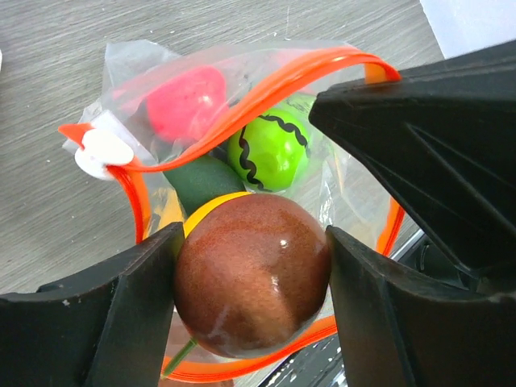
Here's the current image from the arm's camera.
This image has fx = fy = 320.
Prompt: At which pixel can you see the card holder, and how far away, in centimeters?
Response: I can't spot any card holder.

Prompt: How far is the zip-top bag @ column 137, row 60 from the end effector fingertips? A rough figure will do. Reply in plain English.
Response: It measures 25cm.

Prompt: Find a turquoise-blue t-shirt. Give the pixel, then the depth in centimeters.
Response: I can't spot any turquoise-blue t-shirt.

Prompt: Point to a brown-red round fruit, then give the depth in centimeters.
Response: column 251, row 265, 10cm

